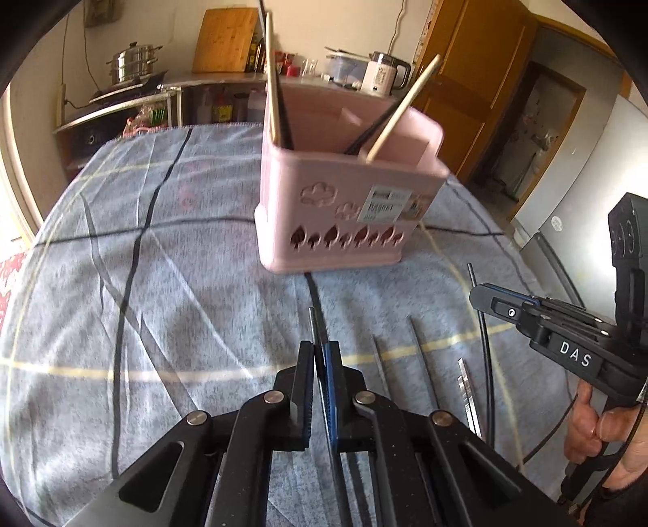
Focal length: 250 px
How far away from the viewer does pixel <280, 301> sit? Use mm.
194 millimeters
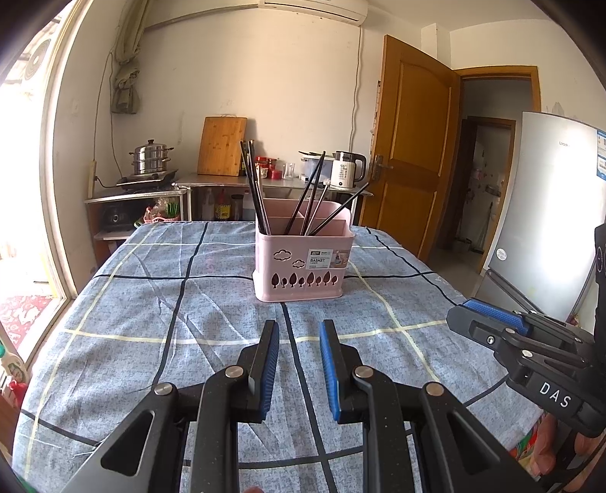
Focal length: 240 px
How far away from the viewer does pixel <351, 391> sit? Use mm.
68 millimeters
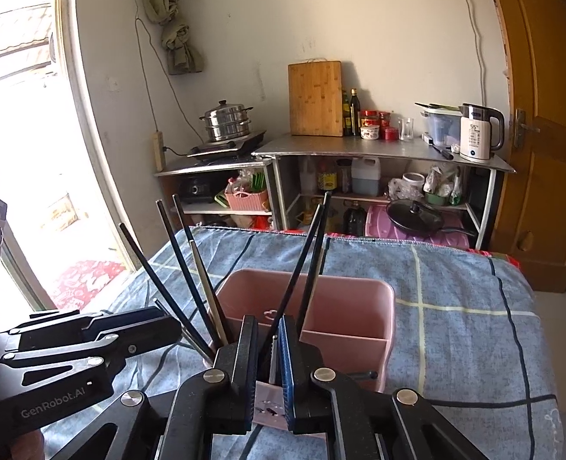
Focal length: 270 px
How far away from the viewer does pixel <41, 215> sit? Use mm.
2587 millimeters
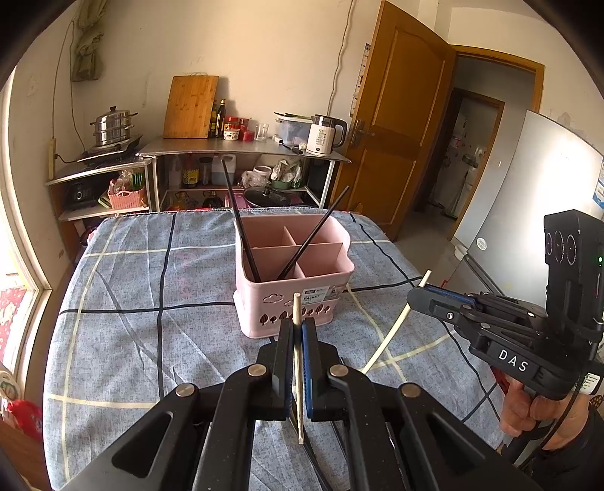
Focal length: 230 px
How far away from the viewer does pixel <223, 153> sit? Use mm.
1320 millimeters
